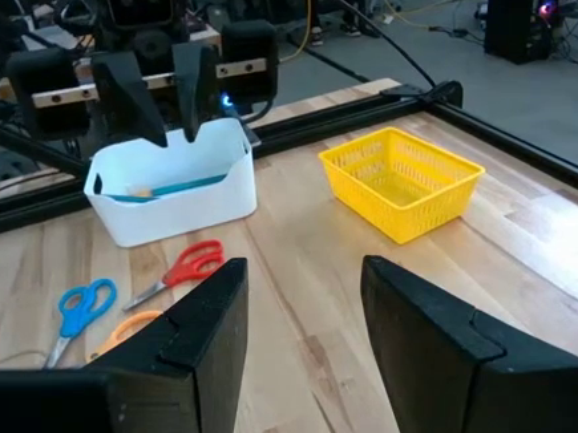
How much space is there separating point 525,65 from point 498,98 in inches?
26.26

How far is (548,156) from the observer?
0.522 meters

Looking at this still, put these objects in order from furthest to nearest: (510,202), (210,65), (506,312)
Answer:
(510,202)
(506,312)
(210,65)

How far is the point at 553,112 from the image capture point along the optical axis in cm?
248.2

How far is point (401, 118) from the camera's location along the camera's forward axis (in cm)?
70.5

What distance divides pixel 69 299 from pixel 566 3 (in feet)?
12.342

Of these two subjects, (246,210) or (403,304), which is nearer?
(403,304)

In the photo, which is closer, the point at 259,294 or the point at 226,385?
the point at 226,385

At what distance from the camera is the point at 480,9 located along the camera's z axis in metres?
3.997

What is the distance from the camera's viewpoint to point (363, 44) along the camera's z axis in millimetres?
4201

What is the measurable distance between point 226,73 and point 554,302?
326mm

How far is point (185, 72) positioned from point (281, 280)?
8.86 inches

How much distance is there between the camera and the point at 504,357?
0.205ft

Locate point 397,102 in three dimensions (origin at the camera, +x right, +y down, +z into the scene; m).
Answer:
(0.178, -0.187, 0.714)

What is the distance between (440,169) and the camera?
1.607ft

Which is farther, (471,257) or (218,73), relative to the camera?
(471,257)

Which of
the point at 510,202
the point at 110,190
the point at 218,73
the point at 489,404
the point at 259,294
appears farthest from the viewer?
the point at 110,190

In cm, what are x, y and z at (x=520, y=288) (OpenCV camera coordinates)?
(20.1, 6.3, 38.4)

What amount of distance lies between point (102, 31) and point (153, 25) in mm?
36

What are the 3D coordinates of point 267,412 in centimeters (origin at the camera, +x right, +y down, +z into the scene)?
(-1.6, 14.3, 31.8)

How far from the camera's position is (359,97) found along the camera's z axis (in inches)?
30.62

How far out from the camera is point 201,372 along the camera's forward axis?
6.2cm

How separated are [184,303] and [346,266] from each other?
369mm
